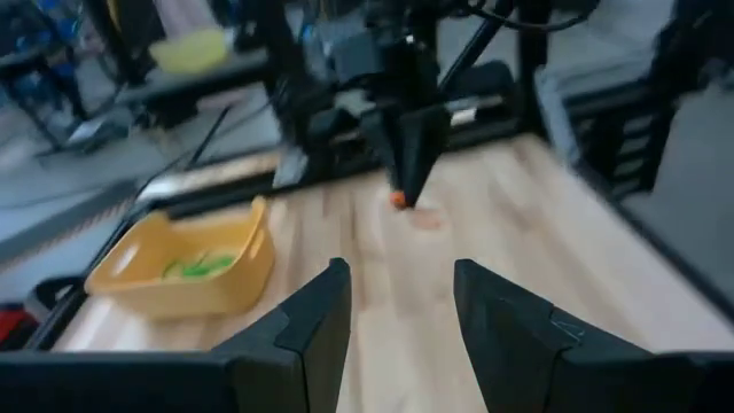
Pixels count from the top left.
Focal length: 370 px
What's the distance to pixel x=174, y=43 from the camera position (metres)?
0.951

What's the distance to pixel x=617, y=142 from the camera position (metres)?
0.630

What's the distance to pixel x=676, y=270 from the camera position (metres)?
0.362

